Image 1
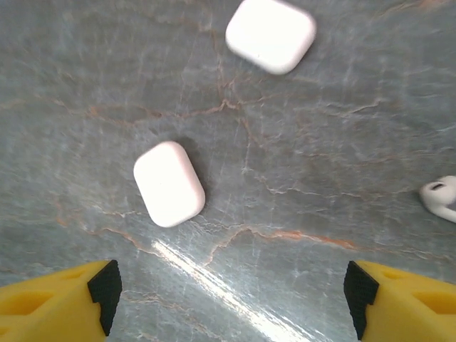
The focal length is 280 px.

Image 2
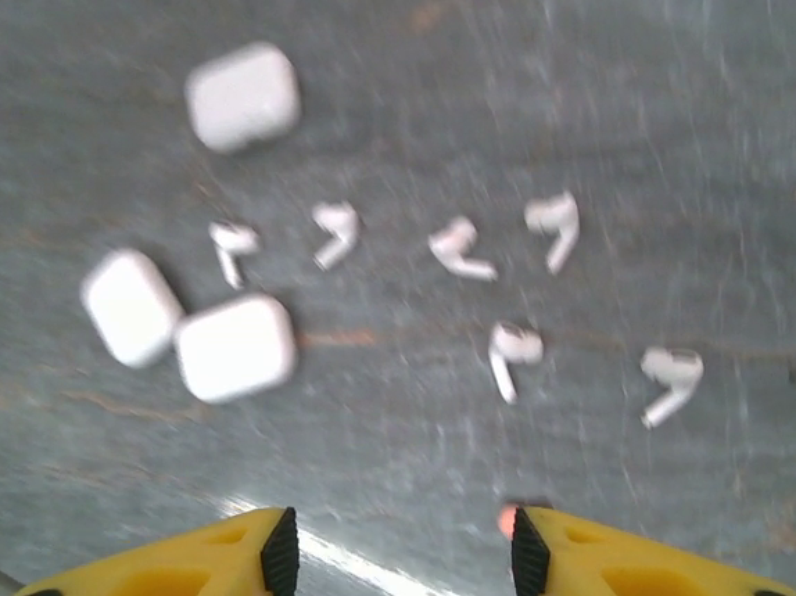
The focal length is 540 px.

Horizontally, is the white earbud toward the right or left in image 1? right
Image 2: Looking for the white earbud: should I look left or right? right
